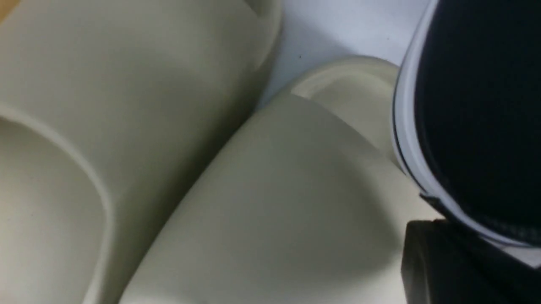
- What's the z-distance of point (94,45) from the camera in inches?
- Its depth is about 5.1 inches.
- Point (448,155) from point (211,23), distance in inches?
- Around 3.8 inches, point to point.
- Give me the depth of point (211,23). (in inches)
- 5.7 inches, roughly.
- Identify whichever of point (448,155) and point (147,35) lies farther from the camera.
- That would be point (147,35).
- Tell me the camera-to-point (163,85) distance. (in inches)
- I'd estimate 5.4 inches.
